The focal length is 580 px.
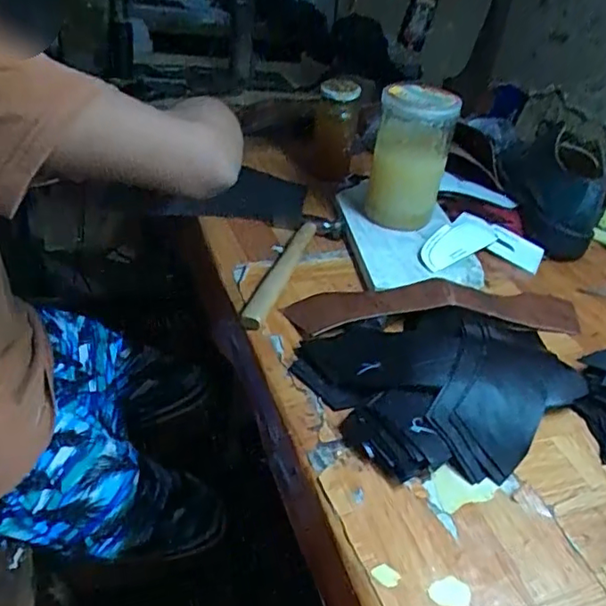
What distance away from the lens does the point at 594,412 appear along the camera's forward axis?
0.536 m

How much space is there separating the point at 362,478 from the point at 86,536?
0.414m

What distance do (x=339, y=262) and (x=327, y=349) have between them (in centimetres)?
17.9

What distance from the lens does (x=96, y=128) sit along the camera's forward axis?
0.470 m

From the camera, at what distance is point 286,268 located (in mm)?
696

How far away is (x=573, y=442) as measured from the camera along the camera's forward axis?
0.518 m

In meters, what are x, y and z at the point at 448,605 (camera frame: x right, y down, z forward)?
(0.096, 0.199, 0.383)

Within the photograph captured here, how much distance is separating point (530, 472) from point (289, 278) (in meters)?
0.337

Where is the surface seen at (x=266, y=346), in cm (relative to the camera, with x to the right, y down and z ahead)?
(-3.6, 4.3, 58.7)

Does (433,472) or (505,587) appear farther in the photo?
(433,472)

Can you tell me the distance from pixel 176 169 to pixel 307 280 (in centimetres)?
20.5

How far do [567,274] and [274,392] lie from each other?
18.32 inches

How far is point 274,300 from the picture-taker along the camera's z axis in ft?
2.149

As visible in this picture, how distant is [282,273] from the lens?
68.9cm

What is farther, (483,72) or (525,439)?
(483,72)

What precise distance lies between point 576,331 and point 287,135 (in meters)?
0.579

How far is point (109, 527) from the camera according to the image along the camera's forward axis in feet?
2.341

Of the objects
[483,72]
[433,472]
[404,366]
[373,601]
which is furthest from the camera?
[483,72]

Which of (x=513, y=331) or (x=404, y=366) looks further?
(x=513, y=331)

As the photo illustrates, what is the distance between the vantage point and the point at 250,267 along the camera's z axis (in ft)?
2.259

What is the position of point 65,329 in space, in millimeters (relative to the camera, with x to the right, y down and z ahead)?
(-351, 39, 862)

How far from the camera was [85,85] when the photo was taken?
46.8cm

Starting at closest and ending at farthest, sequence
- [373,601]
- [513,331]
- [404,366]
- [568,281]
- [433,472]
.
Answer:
[373,601] → [433,472] → [404,366] → [513,331] → [568,281]
